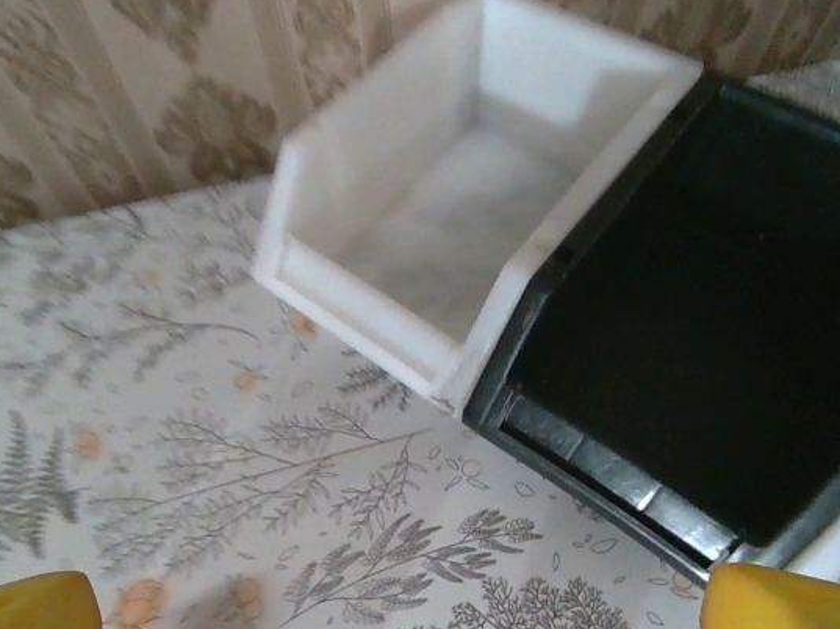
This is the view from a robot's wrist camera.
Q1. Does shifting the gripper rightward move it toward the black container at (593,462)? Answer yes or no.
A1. Yes

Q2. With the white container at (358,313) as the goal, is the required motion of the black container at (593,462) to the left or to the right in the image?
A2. Left

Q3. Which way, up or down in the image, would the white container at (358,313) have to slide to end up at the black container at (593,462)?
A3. Down

